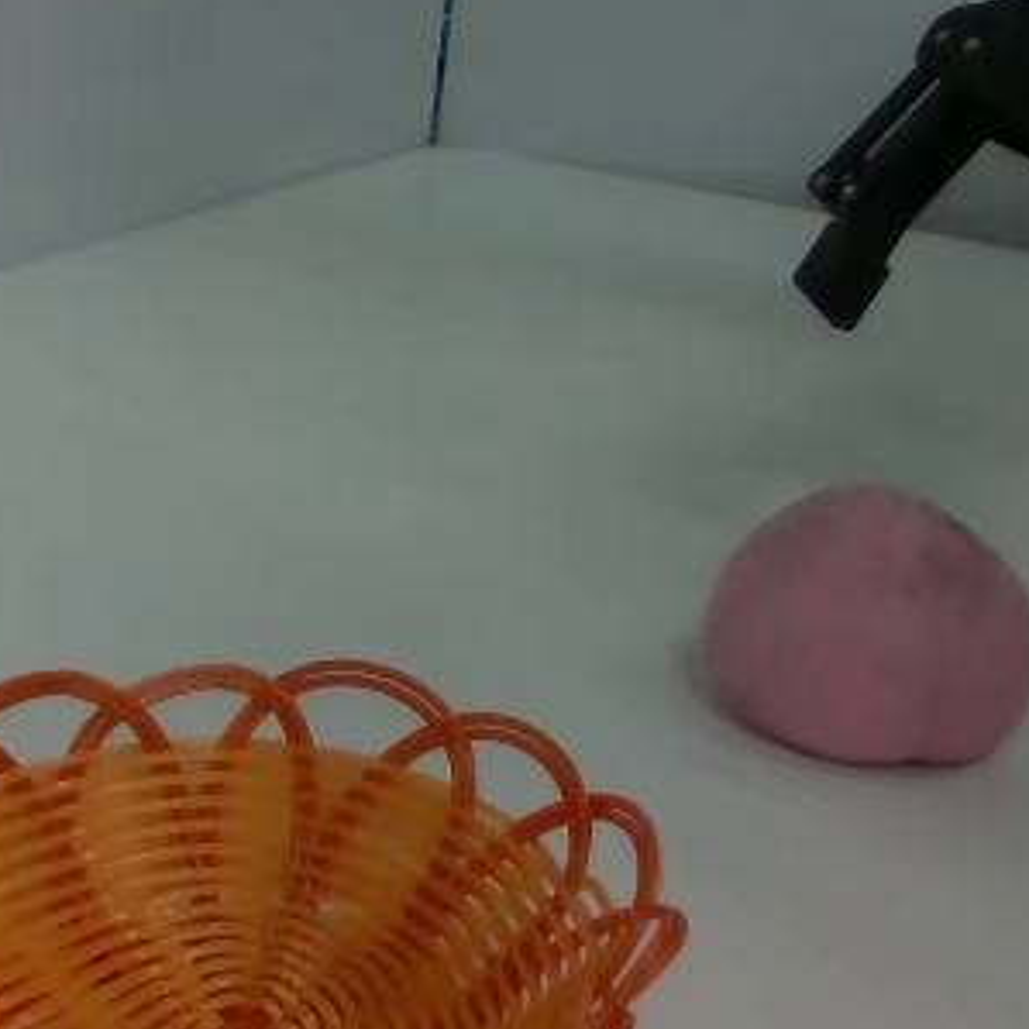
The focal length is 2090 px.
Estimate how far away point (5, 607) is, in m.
0.458
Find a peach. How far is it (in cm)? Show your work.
Position in the image: (875, 621)
Edges: (816, 757), (939, 511)
Size in the image = sqrt((939 - 816)**2 + (757 - 511)**2) = 275 px
Physical size ~ 5.5 cm
Depth = focal length * physical size / size in the image = 2090 * 5.5 / 275 = 41.8 cm
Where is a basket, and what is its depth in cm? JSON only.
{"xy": [108, 951], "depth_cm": 31.8}
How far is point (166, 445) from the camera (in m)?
0.555
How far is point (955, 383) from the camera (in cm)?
65.3
